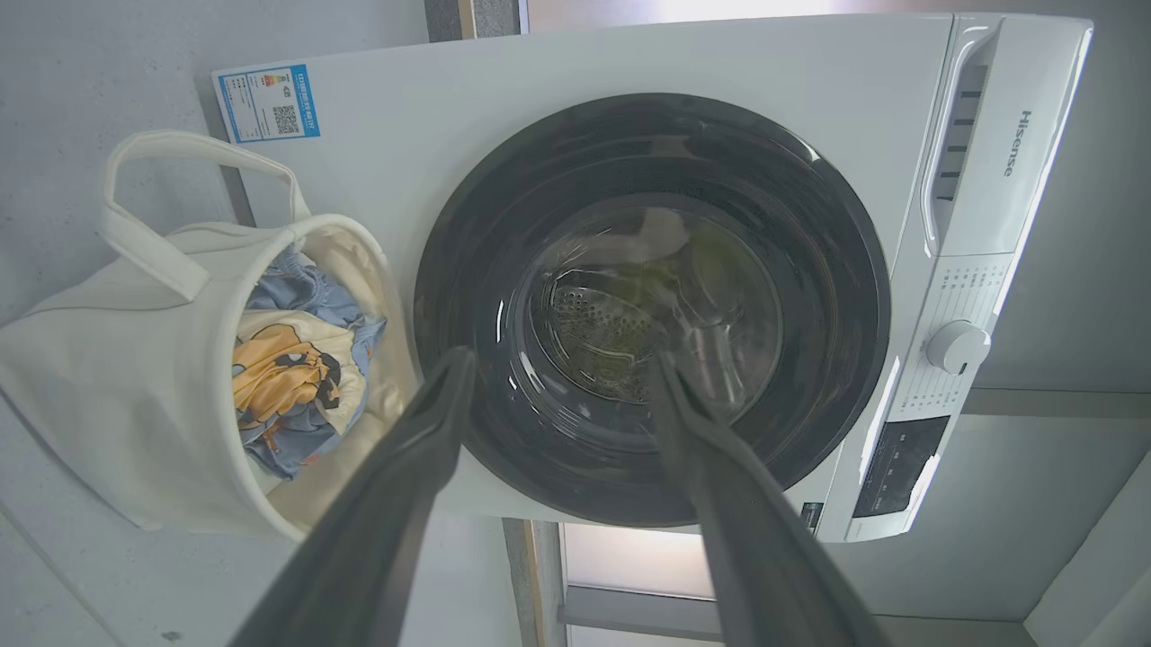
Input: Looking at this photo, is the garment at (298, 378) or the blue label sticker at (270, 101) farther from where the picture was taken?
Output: The blue label sticker.
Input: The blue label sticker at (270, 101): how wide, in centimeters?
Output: 6.6 centimeters.
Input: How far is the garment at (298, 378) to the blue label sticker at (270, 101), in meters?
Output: 0.291 meters.
